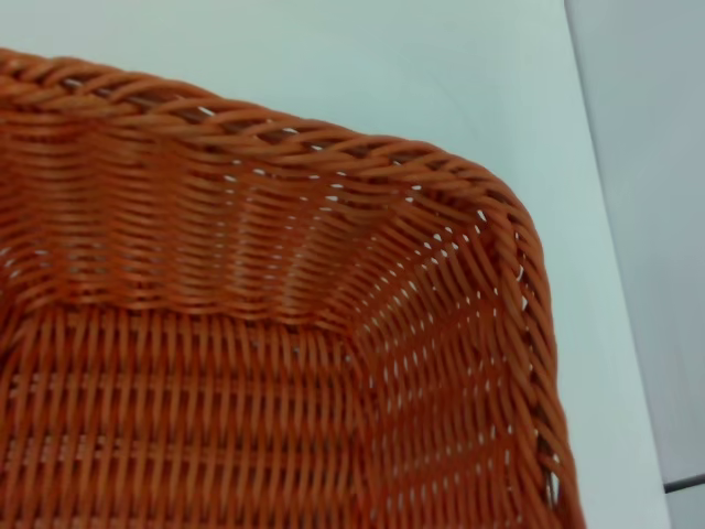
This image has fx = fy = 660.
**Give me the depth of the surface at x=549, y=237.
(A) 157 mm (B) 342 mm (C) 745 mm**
B

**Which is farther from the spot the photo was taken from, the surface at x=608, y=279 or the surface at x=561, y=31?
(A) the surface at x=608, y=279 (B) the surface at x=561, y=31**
B

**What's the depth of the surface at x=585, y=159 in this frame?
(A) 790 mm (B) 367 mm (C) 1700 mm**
B

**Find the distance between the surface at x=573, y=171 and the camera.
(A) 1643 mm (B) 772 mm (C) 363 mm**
C

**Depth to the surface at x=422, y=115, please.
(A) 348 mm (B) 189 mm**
A

